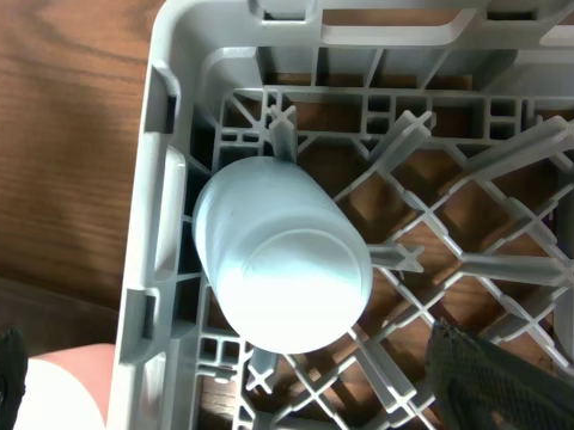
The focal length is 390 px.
<question>How far must you still advance to be level with the light-blue cup, in cm? No need to be exact. Leave out the unit.</question>
<answer>4</answer>
<question>Does the light-blue cup lie left or right of the jaws?</question>
<answer>right</answer>
